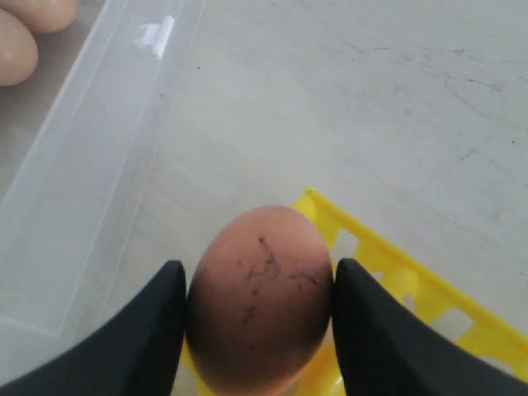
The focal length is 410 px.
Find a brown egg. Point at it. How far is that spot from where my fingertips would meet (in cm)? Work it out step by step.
Where the fingertips would meet: pixel (260, 289), depth ≈ 12.0 cm
Brown egg: pixel (261, 290), depth ≈ 10.1 cm
Forward = object depth - fingertip depth = 10.1 - 12.0 = -1.9 cm
Right of the fingertips ≈ 0.0 cm
Down from the fingertips ≈ -0.5 cm
Distance = √(forward² + right² + down²) = √((-1.9)² + 0.0² + (-0.5)²) = 2.0 cm
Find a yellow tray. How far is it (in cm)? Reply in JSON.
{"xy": [488, 338], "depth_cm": 14.9}
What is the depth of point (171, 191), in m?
0.208
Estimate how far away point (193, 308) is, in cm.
10.9
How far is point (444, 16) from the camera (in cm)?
26.1
